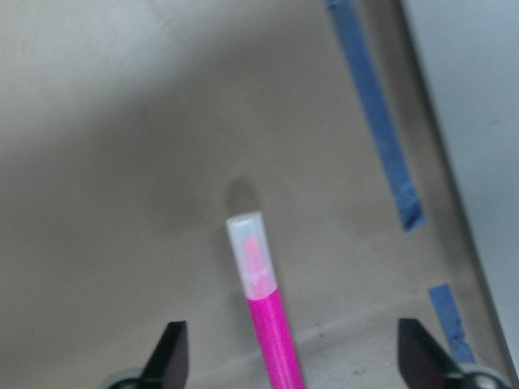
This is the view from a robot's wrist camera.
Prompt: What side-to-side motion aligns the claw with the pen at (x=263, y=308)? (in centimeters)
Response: Maybe 1.1cm to the left.

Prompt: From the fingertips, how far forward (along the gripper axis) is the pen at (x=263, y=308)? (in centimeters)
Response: 1.3cm from the fingertips.

